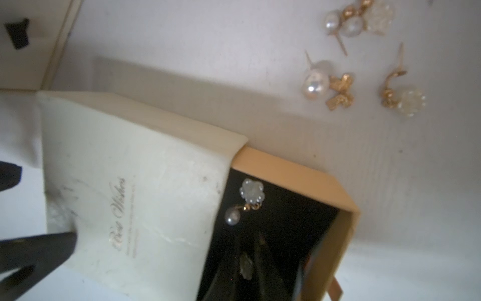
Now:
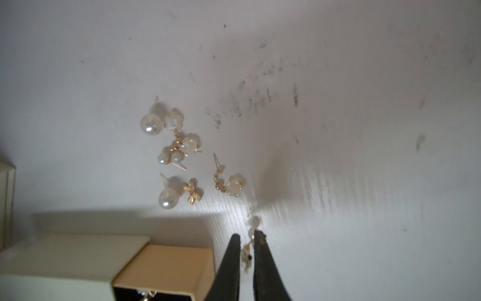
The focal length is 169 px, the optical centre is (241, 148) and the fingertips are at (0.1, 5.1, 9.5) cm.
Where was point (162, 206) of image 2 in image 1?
[303, 92]
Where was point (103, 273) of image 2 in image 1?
[218, 146]
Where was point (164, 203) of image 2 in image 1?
[310, 88]
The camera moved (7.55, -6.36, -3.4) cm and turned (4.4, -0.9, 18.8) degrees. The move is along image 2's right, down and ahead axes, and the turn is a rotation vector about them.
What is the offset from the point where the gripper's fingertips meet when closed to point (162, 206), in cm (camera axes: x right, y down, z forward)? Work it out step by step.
Same point in image 1: (303, 92)
Lens distortion: small
Without the rotation = (303, 92) rotated by (-4.4, 0.9, -18.8) degrees = (285, 89)
Shift in x = 285 - 162 = 123 px
Pixels from centre = 285 - 241 = 44 px
Depth = (focal length * move right - pixels from centre * move ahead) / shift = (169 * 7.55 - 44 * (-3.4)) / 123 = (1275.95 - (-149.6)) / 123 = 1425.55 / 123 = 11.6 cm
Right of the camera ~ -5.4 cm
Down from the camera ~ 3.7 cm
Offset = (right, down, depth) - fingertips = (-5.4, 3.7, 11.6) - (0.1, 5.1, 9.5) = (-5.5, -1.4, 2.1) cm
Would closing now pinch that exact spot? no
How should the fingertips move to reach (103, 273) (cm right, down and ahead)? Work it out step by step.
Same point in image 1: (218, 146)
Lens distortion: small
Without the rotation = (218, 146) rotated by (-4.4, 0.9, -18.8) degrees = (223, 166)
Shift in x = 223 - 103 = 120 px
Pixels from centre = 223 - 241 = -18 px
Depth = (focal length * move right - pixels from centre * move ahead) / shift = (169 * 7.55 - (-18) * (-3.4)) / 120 = (1275.95 - 61.2) / 120 = 1214.75 / 120 = 10.1 cm
Right of the camera ~ -8.3 cm
Down from the camera ~ 7.0 cm
Offset = (right, down, depth) - fingertips = (-8.3, 7.0, 10.1) - (0.1, 5.1, 9.5) = (-8.4, 1.9, 0.6) cm
Would closing now pinch that exact spot? no
